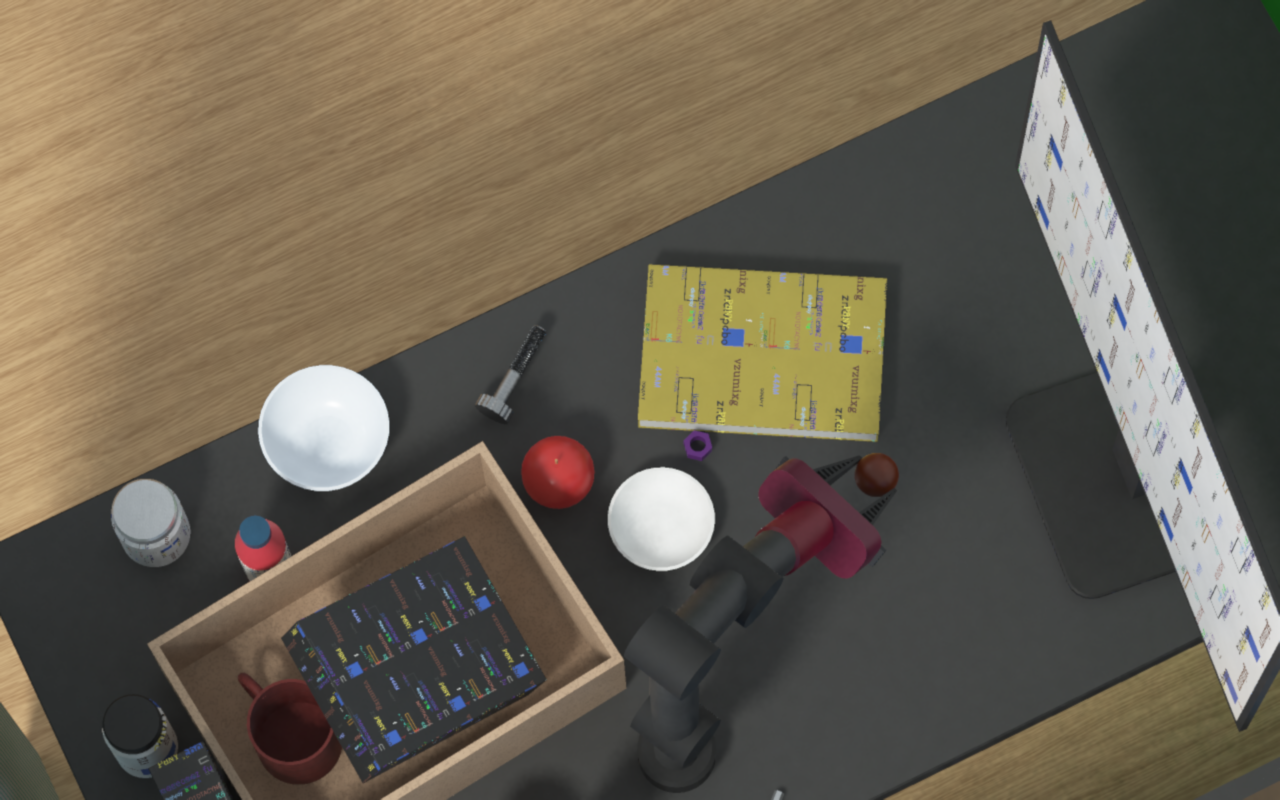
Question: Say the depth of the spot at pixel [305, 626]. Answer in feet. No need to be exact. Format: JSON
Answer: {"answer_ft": 13}

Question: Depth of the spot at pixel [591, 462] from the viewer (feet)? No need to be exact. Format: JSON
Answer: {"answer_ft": 14}

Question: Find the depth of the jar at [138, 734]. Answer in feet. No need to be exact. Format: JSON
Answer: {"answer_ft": 13}

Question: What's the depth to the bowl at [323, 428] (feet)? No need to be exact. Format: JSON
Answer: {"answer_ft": 14}

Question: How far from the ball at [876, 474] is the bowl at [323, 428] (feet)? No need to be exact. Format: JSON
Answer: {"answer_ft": 2}

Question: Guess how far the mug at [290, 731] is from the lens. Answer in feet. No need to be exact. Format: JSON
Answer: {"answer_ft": 14}

